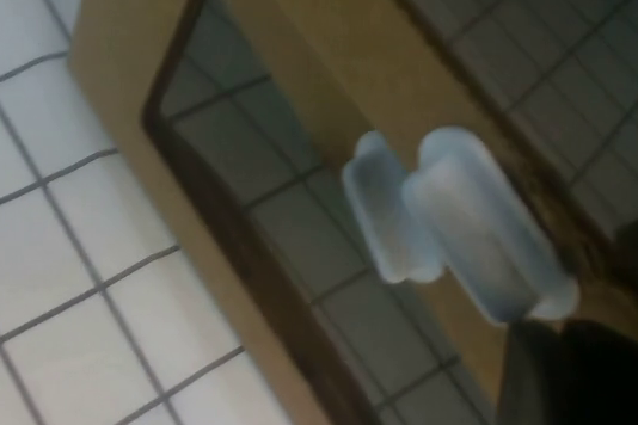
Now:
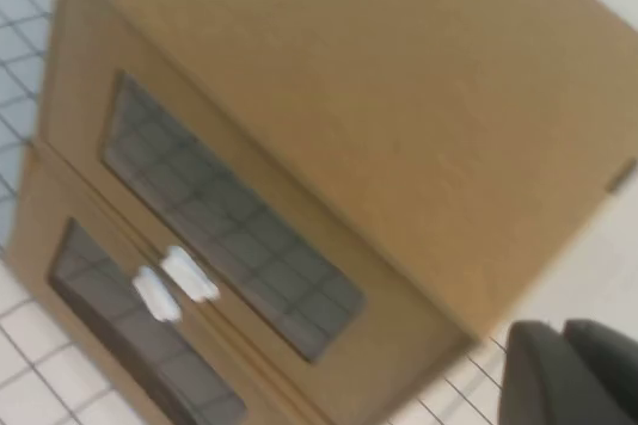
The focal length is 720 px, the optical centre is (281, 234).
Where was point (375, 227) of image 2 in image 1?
out of view
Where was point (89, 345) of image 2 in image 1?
[208, 262]
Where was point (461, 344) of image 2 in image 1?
out of view
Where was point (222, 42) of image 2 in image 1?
out of view
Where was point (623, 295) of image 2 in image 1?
out of view
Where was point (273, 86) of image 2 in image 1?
out of view
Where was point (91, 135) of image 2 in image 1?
out of view
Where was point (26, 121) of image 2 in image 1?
out of view
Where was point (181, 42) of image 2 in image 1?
out of view
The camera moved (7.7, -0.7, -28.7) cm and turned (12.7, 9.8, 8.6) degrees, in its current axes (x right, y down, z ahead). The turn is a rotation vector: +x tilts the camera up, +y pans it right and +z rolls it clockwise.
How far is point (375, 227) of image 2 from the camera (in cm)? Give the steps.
In image 1: out of view, so can't triangulate
Depth by eye ≈ 32.3 cm
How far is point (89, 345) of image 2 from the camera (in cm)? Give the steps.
In image 1: (208, 262)
Lens distortion: small
Corrected for the turn = (208, 262) rotated by (-12.7, -9.8, -8.6) degrees = (93, 451)
Disparity in y = 451 − 345 = 106 px
Pixels from centre = 451 − 234 = 217 px
Depth = (focal length × move down − pixels from centre × move ahead) / disparity = (720 × (-0.7) − 217 × (-28.7)) / 106 = (-504 − (-6227.9)) / 106 = 5723.9 / 106 = 54.0 cm
